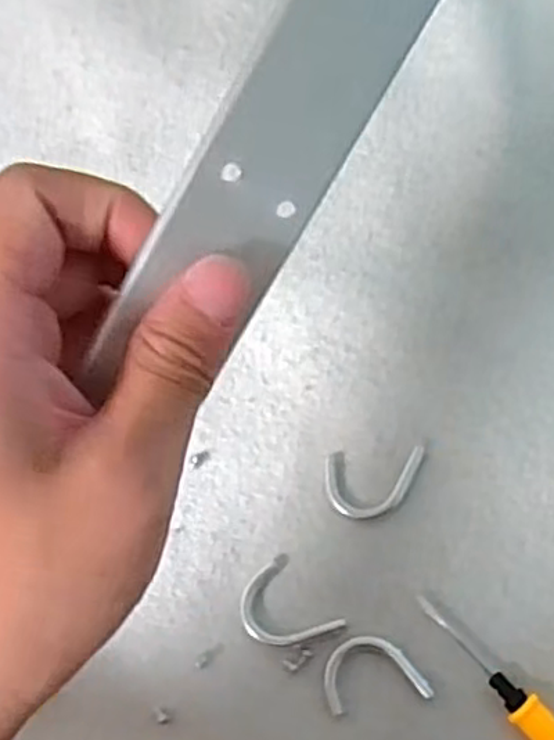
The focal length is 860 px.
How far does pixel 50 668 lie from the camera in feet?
0.59

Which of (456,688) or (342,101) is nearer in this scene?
(342,101)

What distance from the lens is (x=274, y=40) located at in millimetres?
199

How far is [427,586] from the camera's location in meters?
0.36

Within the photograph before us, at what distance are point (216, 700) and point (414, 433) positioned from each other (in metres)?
0.14

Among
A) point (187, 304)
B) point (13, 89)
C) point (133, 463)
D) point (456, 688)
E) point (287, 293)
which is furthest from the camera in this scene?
point (13, 89)

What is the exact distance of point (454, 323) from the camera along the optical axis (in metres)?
0.40

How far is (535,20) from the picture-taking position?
44.2 cm

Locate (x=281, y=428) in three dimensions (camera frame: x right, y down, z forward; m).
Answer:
(0.002, 0.027, 0.395)

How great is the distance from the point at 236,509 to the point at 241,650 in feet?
0.20

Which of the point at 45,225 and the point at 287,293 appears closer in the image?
the point at 45,225

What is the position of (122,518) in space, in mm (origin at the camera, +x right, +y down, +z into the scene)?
(-32, 31, 179)

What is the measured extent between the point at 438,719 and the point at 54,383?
234 mm

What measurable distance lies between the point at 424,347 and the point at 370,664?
0.473 ft

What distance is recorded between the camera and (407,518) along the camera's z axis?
37.2 cm

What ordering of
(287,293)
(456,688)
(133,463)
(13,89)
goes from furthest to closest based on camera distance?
(13,89) → (287,293) → (456,688) → (133,463)

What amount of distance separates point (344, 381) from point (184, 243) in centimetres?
19.8

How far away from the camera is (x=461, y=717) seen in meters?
0.34

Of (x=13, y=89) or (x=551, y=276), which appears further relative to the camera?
(x=13, y=89)

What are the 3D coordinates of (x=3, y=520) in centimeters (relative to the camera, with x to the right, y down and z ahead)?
(-5.4, 3.0, 17.3)

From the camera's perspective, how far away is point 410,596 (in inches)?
14.19

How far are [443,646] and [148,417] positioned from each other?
0.22 metres

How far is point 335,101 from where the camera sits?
21.1 centimetres
